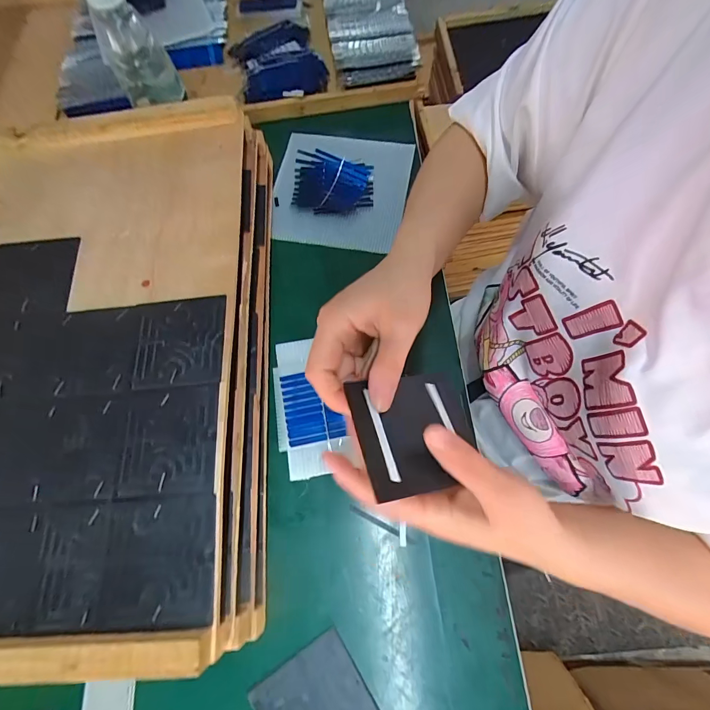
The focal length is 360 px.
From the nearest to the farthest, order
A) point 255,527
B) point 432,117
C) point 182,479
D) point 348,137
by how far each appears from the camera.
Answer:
point 182,479 < point 255,527 < point 348,137 < point 432,117

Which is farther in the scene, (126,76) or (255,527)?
(126,76)

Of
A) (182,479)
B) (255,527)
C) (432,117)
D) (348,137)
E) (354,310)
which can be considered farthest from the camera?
(432,117)

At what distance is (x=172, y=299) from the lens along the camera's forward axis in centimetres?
31.7

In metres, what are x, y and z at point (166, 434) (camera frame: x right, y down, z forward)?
(-0.143, 0.060, 0.274)

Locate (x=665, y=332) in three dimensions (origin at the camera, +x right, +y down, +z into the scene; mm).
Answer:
(183, -13, 212)

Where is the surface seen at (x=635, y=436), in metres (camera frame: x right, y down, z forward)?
(0.186, 0.054, 0.239)

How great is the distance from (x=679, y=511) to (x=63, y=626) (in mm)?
406

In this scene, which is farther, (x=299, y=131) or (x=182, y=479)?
(x=299, y=131)

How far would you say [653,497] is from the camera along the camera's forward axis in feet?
0.779

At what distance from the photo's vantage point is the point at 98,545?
9.87 inches

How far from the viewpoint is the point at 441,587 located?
0.295 m

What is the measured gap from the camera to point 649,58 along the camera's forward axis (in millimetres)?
195

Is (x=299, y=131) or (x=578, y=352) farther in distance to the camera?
(x=299, y=131)

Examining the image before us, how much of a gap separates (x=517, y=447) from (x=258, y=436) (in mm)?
273

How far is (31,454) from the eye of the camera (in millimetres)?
281

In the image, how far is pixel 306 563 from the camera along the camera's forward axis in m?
0.305

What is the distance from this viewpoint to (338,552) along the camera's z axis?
308 mm

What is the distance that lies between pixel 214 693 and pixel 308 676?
0.074m

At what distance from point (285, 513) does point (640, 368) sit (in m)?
0.292

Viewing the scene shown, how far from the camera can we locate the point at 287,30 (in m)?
0.499

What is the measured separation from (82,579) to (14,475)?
10.1 centimetres

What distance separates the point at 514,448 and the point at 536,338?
6.16 inches
